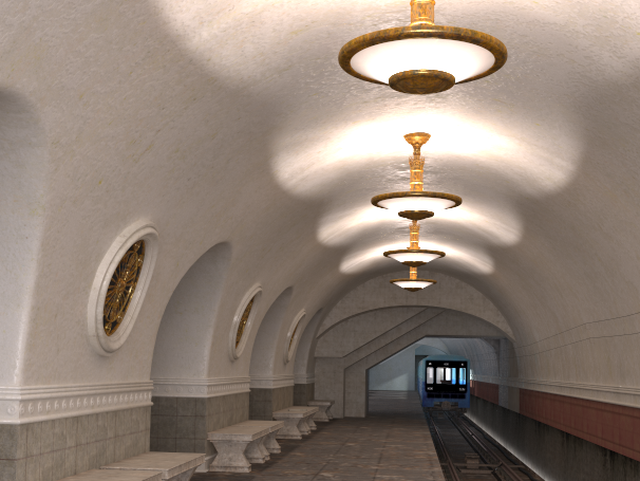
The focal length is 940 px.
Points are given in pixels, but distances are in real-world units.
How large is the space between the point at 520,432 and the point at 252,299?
13579 mm

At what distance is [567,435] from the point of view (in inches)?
701

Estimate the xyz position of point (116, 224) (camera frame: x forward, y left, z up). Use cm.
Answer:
(750, 163, 13)

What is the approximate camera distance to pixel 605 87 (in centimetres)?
749

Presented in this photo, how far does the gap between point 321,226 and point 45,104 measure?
30.3 feet

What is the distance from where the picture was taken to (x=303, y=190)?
11755 millimetres

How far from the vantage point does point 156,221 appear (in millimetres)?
8350

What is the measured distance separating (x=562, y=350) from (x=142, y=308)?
10708 millimetres

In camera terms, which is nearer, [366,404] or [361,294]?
[361,294]

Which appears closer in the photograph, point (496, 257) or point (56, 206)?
point (56, 206)

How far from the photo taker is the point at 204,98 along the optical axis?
7.22 metres

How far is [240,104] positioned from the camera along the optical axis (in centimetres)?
779

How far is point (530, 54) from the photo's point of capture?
24.7 ft

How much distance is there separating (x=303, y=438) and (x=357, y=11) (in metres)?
12.8

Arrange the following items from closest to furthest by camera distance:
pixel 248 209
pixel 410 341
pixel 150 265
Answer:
1. pixel 150 265
2. pixel 248 209
3. pixel 410 341

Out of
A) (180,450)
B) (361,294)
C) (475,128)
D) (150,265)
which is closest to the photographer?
(150,265)

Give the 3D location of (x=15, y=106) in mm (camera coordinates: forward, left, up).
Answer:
(5326, 1722, 756)

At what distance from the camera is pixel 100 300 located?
297 inches

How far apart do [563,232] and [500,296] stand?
390 inches

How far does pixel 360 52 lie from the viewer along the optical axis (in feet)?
18.2

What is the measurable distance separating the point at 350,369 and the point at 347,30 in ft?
67.4

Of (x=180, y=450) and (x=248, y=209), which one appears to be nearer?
(x=248, y=209)

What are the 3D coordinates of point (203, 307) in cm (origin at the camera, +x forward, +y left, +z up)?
(1224, 153, -87)
